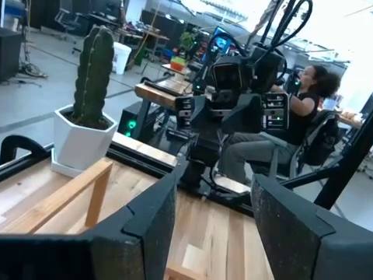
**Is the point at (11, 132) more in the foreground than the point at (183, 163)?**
no

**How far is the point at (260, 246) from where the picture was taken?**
0.6 m

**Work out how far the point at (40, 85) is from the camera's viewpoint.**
3.8 m

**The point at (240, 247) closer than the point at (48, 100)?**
yes

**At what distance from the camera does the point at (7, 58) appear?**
3.4 m

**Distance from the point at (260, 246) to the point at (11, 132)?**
2.6 m

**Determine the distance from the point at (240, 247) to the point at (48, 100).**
3.4 m

